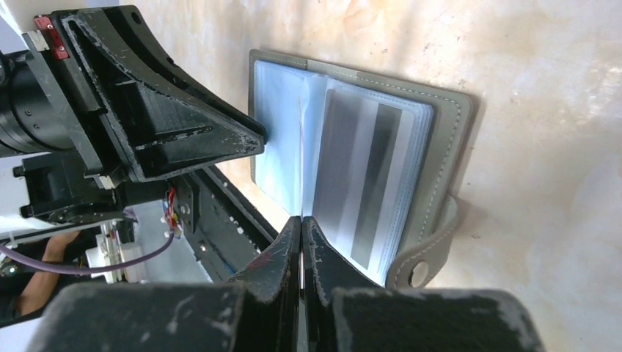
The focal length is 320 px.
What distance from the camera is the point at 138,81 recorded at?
0.180 meters

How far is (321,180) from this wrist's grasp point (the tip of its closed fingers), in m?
0.040

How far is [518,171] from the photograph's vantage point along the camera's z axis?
0.114m

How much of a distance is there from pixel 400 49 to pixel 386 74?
1.2 centimetres

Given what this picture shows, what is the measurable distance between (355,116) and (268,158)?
8.9cm

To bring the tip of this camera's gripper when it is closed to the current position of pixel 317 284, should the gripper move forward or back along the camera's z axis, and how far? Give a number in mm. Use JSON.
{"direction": "back", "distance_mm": 77}

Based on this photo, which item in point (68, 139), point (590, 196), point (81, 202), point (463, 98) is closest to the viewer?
point (590, 196)

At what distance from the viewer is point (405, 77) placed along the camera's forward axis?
14.2 cm

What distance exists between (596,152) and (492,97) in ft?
0.119

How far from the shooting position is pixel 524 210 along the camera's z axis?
0.376 ft

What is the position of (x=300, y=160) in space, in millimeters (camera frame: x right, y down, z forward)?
(-7, -11, 195)

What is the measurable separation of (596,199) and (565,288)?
0.110 ft

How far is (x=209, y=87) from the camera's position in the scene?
305 mm

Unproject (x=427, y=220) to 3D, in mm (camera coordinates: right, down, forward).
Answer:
(51, 18, 138)

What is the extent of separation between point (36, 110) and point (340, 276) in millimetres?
210

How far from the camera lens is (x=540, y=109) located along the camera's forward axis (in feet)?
0.346

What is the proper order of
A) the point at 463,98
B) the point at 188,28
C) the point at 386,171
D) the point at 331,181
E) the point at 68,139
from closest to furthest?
the point at 463,98, the point at 386,171, the point at 331,181, the point at 68,139, the point at 188,28

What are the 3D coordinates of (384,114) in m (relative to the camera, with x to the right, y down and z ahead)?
(0.033, -0.029, 0.143)

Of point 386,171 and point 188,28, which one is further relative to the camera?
point 188,28

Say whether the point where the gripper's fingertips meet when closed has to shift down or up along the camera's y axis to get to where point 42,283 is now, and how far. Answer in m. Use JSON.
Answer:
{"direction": "down", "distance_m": 0.370}

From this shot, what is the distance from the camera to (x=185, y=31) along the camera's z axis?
1.068 ft

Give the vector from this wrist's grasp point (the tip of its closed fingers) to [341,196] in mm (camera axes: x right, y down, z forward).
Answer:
(20, -10, 24)

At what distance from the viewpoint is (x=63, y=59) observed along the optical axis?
0.163 m

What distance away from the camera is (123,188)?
39.3 cm

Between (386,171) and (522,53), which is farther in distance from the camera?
(386,171)

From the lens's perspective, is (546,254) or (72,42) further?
(72,42)

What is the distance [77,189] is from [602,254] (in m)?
0.428
